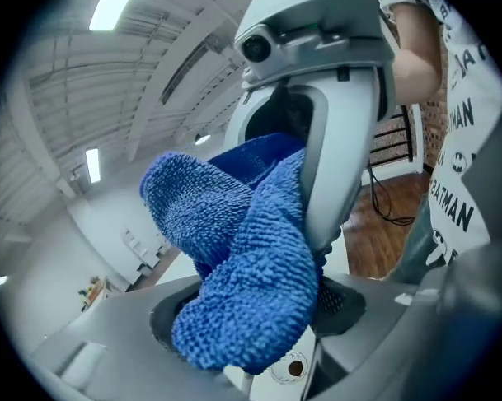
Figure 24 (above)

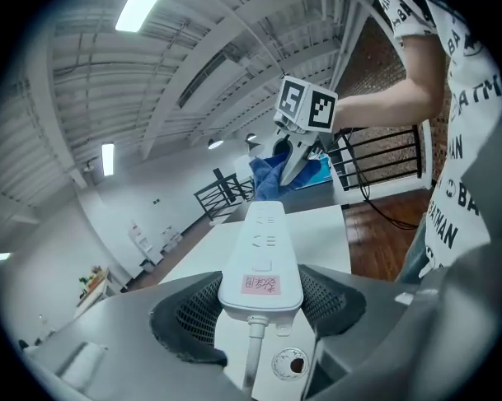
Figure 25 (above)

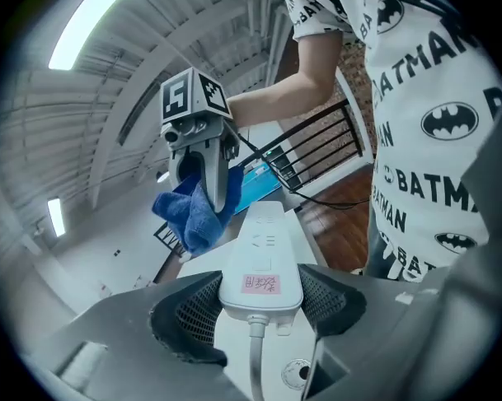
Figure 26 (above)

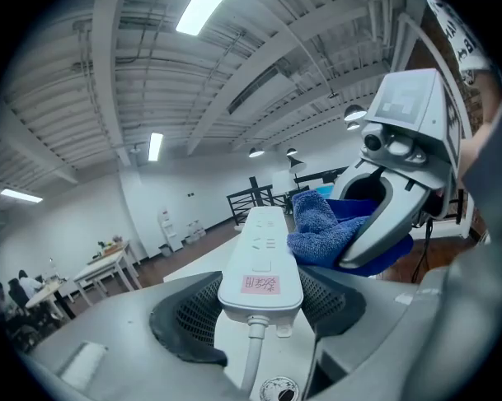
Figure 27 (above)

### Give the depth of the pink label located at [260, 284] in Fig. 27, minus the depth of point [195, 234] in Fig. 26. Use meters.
-0.06 meters

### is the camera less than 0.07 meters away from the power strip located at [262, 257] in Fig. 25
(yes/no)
No

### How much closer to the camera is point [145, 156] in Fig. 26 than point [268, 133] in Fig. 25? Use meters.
1.69 meters

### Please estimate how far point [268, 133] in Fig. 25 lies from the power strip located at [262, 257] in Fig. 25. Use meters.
5.56 meters

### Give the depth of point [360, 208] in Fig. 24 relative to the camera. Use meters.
1.09 meters

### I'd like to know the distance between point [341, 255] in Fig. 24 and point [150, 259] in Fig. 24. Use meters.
3.86 meters

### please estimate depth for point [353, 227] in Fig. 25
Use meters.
1.10 meters

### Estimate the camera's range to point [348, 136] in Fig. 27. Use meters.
3.46 meters

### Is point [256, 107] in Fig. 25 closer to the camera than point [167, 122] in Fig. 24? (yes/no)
No

